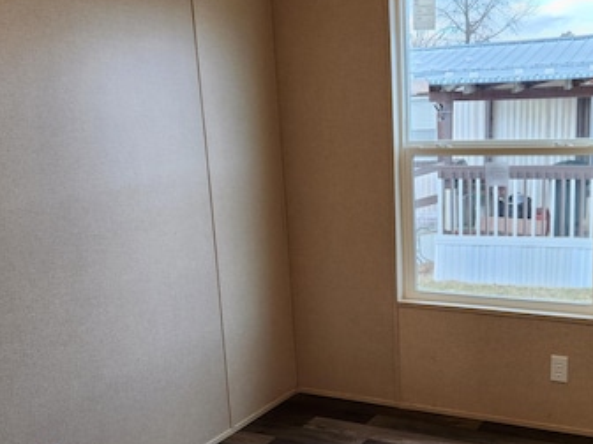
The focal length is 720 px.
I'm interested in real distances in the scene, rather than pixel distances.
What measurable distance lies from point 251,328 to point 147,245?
0.80 meters

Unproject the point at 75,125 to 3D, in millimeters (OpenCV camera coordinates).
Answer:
(-739, -318, 2611)

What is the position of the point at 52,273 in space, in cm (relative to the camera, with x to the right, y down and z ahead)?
(-81, 18, 254)

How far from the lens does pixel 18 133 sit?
243 centimetres

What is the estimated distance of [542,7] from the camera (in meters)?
2.96

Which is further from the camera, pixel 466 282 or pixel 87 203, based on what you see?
pixel 466 282

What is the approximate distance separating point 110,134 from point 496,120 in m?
1.61

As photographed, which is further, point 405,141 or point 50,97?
point 405,141

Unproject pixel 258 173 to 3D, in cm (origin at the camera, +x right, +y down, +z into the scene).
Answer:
(-17, -22, 350)

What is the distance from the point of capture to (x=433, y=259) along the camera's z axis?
342cm

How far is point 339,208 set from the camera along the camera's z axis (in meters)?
3.52

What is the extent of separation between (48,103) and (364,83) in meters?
1.41

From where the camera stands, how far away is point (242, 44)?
3.38 m

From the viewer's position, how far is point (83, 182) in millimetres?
2641

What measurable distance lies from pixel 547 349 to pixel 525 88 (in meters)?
1.16

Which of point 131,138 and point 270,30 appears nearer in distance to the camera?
point 131,138

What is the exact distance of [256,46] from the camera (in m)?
3.47

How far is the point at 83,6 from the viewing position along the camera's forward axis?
2659 mm

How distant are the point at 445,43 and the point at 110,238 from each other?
1.67 metres

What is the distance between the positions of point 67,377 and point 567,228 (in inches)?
82.3

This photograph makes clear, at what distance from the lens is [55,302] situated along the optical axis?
2.55 metres
